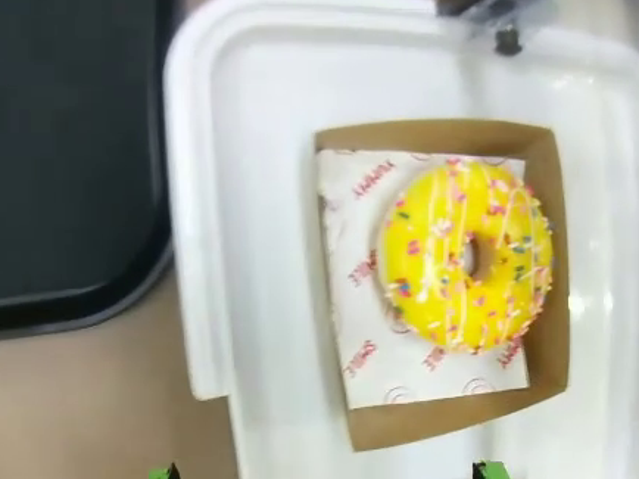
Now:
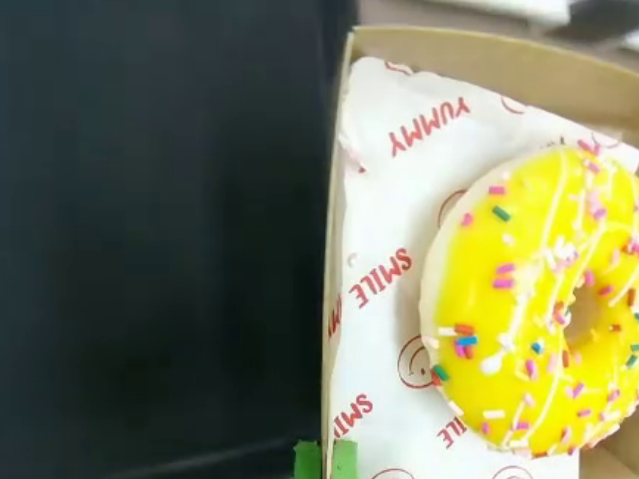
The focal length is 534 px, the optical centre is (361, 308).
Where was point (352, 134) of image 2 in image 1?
moved
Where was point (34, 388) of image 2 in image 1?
out of view
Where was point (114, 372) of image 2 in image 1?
out of view
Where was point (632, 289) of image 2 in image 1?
moved
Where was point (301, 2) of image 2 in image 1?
out of view
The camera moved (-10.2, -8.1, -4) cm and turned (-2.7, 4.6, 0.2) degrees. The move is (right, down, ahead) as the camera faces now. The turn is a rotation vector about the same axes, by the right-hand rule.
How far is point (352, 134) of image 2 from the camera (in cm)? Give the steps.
In image 1: it moved, so can't triangulate
Depth ≈ 12.4 cm
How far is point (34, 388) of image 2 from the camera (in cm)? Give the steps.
In image 1: out of view, so can't triangulate
Depth ≈ 19.6 cm
